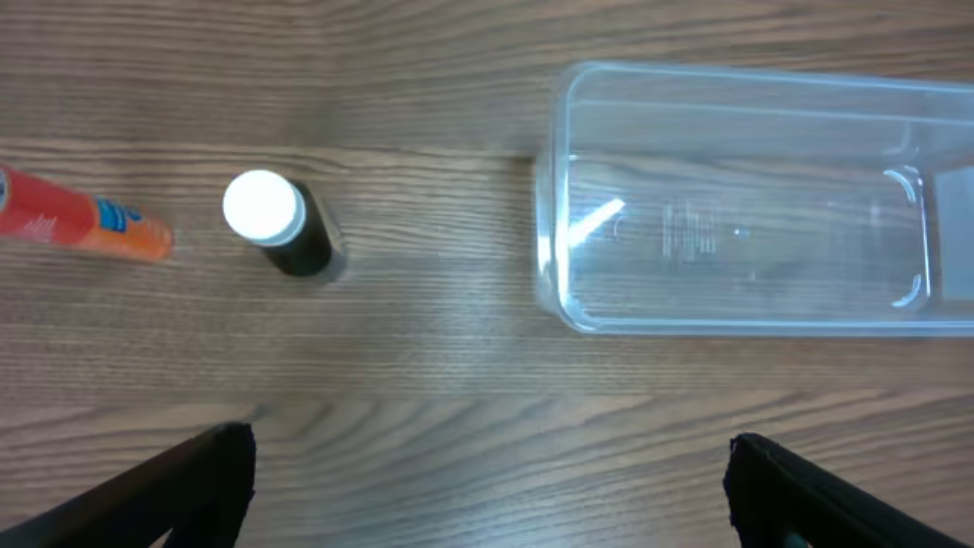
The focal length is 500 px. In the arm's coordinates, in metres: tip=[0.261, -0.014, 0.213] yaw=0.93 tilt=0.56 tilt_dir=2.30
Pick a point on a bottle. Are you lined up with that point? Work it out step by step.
Bottle: pixel (55, 215)
Where the gripper would land: (442, 360)
Gap right in the image ~ -0.165 m
Gap up in the image ~ 0.066 m
Image right, in the arm's axes = (cos(yaw), sin(yaw)) = (cos(0.93), sin(0.93)) = (0.598, 0.802)
Image up, in the arm's axes = (-sin(yaw), cos(yaw)) = (-0.802, 0.598)
Move = gap right * image right + gap up * image up = -0.165 * (0.598, 0.802) + 0.066 * (-0.802, 0.598) = (-0.152, -0.093) m
Goal = tip + move = (0.261, -0.014) + (-0.152, -0.093) = (0.109, -0.107) m
Length of the move = sqrt((-0.152)**2 + (-0.093)**2) = 0.178 m
Lined up (within 0.02 m)? 0.178 >= 0.02, so no
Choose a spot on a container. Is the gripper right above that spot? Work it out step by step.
Container: pixel (755, 192)
Where the gripper would land: (442, 360)
Gap right in the image ~ 0.220 m
Gap up in the image ~ 0.118 m
Image right, in the arm's axes = (cos(yaw), sin(yaw)) = (cos(0.93), sin(0.93)) = (0.598, 0.802)
Image up, in the arm's axes = (-sin(yaw), cos(yaw)) = (-0.802, 0.598)
Move = gap right * image right + gap up * image up = 0.220 * (0.598, 0.802) + 0.118 * (-0.802, 0.598) = (0.037, 0.247) m
Goal = tip + move = (0.261, -0.014) + (0.037, 0.247) = (0.298, 0.233) m
Length of the move = sqrt(0.037**2 + 0.247**2) = 0.250 m
Lined up (within 0.02 m)? 0.250 >= 0.02, so no
